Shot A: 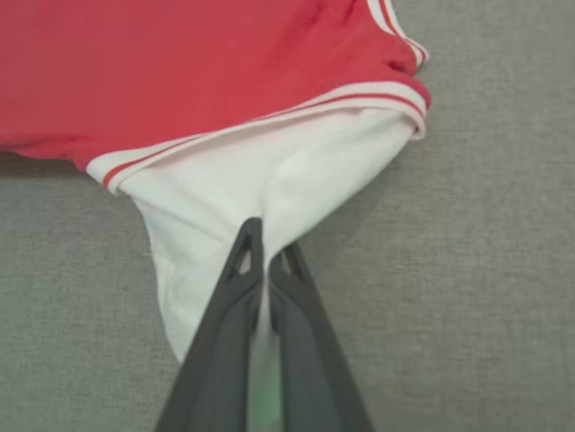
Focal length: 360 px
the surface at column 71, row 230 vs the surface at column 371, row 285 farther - the surface at column 71, row 230
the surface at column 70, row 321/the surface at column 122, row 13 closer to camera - the surface at column 70, row 321
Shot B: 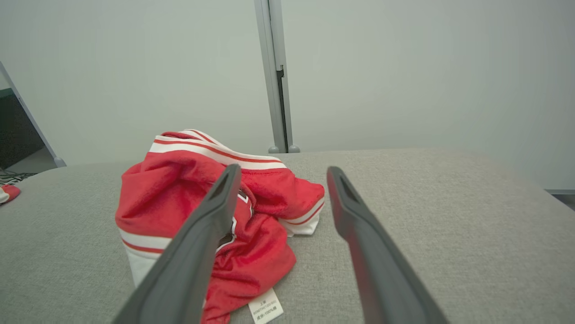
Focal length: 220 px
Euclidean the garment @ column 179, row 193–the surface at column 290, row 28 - 56 cm
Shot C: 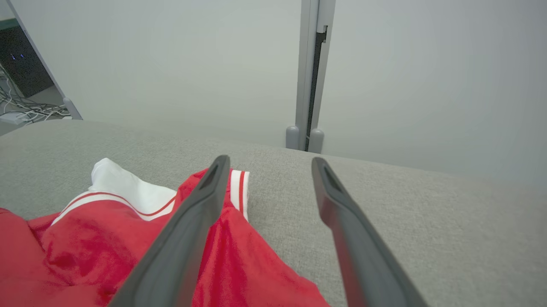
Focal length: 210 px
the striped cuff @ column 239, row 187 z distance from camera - 19 cm
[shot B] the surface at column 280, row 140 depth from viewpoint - 75 cm
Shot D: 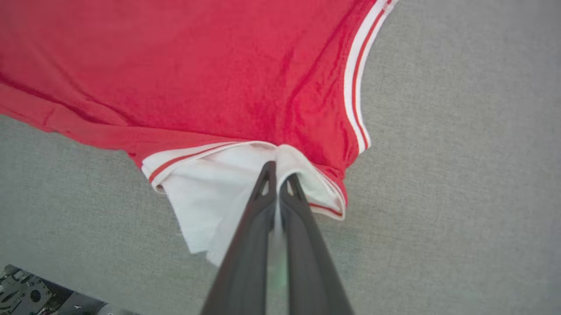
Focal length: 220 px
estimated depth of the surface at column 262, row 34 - 19 cm
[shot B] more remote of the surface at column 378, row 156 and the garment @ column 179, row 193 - the surface at column 378, row 156
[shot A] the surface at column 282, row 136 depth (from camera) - 17 cm
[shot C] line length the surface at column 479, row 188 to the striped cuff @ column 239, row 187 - 32 cm
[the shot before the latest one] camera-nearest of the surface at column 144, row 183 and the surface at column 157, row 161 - the surface at column 144, row 183
